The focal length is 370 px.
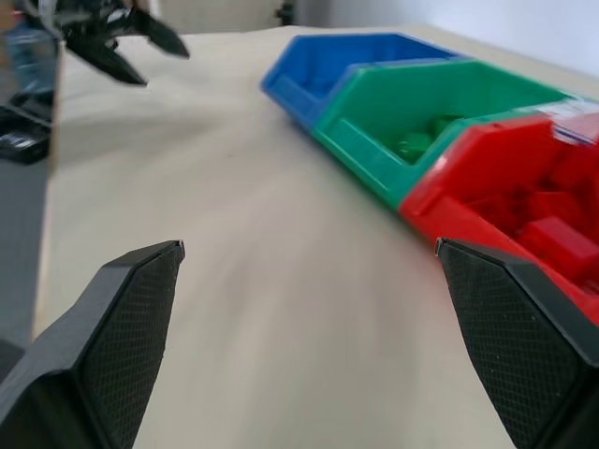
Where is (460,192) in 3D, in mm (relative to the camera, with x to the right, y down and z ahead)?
(104, -19, 231)

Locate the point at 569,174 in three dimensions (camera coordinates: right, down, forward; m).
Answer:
(0.193, -0.034, 0.258)

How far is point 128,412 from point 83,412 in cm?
1.2

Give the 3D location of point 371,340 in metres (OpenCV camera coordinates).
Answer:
(0.038, 0.059, 0.186)

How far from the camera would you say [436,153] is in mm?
226

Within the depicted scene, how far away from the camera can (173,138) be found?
0.343 meters

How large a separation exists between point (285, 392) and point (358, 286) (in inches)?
2.98

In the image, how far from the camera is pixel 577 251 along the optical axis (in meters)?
0.187

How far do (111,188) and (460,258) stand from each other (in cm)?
26.1

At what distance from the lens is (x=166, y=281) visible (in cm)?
8.8

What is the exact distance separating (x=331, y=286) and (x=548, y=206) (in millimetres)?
142

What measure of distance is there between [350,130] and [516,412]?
238 mm

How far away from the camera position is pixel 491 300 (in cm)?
7.6

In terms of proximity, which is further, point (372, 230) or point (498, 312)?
point (372, 230)

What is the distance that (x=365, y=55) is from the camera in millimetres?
423

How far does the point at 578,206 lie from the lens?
230 millimetres

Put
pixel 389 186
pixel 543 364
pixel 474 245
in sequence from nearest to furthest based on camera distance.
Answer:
pixel 543 364 → pixel 474 245 → pixel 389 186

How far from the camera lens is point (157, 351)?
3.18 inches

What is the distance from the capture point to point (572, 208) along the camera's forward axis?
22.6 cm

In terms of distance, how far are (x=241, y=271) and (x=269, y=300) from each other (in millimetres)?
27

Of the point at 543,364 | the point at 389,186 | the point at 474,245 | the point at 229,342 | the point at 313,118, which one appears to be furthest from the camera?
the point at 313,118

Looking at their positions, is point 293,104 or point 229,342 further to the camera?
point 293,104

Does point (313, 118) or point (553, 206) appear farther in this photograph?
point (313, 118)
